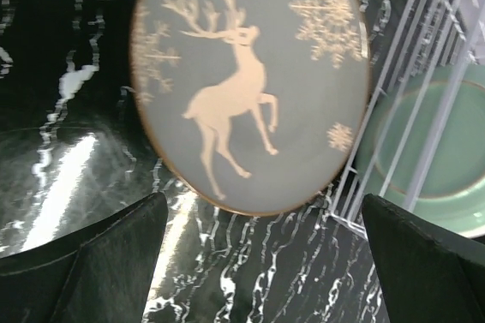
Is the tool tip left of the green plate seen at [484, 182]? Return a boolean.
true

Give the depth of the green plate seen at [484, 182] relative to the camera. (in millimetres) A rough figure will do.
approximately 309 mm

